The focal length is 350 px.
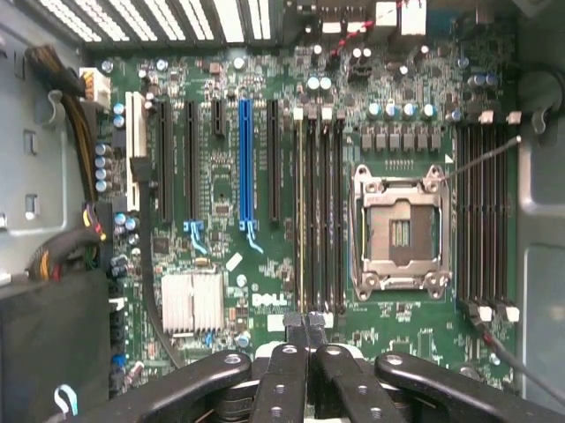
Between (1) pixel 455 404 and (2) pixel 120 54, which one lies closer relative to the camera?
(1) pixel 455 404

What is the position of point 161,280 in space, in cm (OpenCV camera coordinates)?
(-9.4, 5.0, 26.9)

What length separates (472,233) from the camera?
10.50 inches

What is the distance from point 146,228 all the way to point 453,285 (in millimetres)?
239

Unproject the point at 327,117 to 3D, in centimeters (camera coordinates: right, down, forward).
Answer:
(3.2, -7.0, 24.7)

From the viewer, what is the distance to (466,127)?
25.8cm

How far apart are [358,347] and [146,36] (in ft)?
0.92

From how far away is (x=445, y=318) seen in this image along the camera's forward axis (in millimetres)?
270

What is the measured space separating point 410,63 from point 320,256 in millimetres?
164

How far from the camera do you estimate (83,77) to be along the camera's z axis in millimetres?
229

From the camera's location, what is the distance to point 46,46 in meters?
0.20

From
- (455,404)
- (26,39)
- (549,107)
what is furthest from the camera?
(549,107)

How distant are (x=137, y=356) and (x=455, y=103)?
317mm

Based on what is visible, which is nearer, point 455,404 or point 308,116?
point 455,404

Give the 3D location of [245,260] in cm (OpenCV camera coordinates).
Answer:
(-2.8, 3.4, 26.9)

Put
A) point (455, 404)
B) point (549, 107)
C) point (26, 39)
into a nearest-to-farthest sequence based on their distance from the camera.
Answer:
point (455, 404) → point (26, 39) → point (549, 107)

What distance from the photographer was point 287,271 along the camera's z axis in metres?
0.27

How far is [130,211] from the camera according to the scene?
26.4 centimetres

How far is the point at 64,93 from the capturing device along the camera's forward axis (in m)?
0.23

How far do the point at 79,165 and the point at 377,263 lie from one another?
0.772 ft

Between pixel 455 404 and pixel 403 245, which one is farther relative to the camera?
pixel 403 245

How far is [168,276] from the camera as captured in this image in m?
0.26
